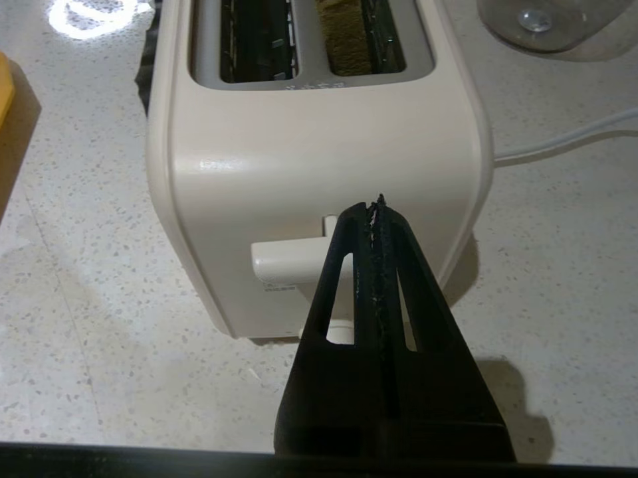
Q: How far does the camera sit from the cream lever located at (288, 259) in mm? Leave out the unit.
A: 145
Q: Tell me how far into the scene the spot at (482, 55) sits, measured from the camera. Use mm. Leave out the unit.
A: 421
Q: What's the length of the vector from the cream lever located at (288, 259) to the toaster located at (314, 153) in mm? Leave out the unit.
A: 37
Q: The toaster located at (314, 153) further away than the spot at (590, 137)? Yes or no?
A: No.
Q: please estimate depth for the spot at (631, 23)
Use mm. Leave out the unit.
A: 443
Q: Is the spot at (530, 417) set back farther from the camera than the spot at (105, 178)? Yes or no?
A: No.
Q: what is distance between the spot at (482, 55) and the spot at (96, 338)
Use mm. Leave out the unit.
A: 423
